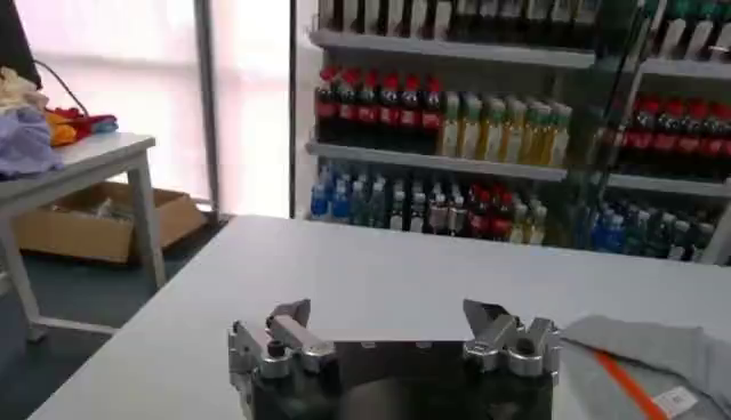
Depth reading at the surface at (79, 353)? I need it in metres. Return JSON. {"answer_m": 1.30}
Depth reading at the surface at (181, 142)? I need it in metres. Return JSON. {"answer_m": 2.06}
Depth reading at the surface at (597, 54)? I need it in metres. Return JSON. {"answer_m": 1.15}
